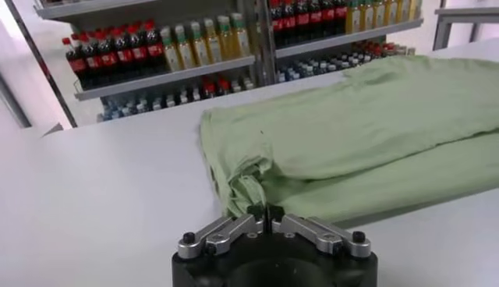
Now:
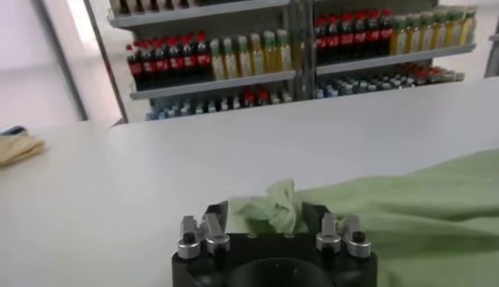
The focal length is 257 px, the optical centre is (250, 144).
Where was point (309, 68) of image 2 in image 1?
[268, 52]
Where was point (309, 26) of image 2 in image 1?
[264, 7]
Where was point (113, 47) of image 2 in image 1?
[46, 43]
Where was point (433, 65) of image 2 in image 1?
[387, 41]
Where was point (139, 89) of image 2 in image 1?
[85, 88]
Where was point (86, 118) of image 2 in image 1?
[29, 124]
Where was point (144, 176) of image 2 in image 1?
[80, 193]
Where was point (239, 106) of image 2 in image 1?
[200, 97]
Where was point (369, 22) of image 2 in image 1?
[324, 0]
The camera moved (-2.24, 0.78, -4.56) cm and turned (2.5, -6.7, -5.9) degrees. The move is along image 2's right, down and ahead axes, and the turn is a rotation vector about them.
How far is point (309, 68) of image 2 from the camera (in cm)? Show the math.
Match in image 1: (268, 52)
Lens distortion: small
With the camera's turn undone = (268, 52) rotated by (-2.5, 6.7, 5.9) degrees = (307, 67)
Shift in x = 307 - 309 = -2 px, too small to triangulate
Estimated depth ≈ 127.7 cm
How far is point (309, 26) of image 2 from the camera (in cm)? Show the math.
Match in image 1: (264, 7)
Lens distortion: small
With the camera's turn undone = (264, 7) rotated by (-2.5, 6.7, 5.9) degrees = (307, 23)
Shift in y = 23 - 26 = -3 px, too small to triangulate
Estimated depth ≈ 117.0 cm
